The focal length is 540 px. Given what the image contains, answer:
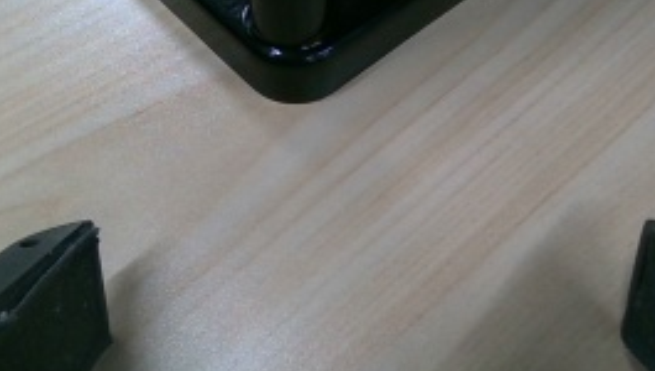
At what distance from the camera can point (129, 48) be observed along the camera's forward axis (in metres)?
0.125

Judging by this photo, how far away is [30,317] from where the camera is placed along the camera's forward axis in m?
0.064

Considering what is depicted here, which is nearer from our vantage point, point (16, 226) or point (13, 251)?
point (13, 251)

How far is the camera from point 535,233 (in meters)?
0.107

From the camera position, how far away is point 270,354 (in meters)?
0.094

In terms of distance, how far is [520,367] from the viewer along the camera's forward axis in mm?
94

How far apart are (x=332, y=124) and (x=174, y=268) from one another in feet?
0.147

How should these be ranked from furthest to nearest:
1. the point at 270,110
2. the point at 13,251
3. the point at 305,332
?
the point at 270,110
the point at 305,332
the point at 13,251

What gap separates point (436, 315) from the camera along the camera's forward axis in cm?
9.8

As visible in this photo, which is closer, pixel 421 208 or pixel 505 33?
pixel 421 208

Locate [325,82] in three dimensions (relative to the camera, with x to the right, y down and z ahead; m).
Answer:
(-0.001, -0.022, 0.116)

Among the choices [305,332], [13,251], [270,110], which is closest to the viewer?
[13,251]

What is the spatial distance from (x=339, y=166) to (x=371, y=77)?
25mm

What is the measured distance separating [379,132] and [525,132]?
3.2 cm

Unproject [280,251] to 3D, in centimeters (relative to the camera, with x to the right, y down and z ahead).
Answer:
(-0.9, 1.3, 10.3)

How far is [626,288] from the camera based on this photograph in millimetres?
102

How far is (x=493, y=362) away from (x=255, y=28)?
0.262 feet

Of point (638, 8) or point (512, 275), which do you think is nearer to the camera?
point (512, 275)

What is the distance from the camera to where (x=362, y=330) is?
0.316 ft

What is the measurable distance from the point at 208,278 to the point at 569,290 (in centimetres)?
6.8

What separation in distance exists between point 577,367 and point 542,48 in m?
0.074

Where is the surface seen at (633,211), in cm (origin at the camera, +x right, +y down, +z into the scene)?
(6.2, 0.5, 11.0)

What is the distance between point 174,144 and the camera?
4.47 inches
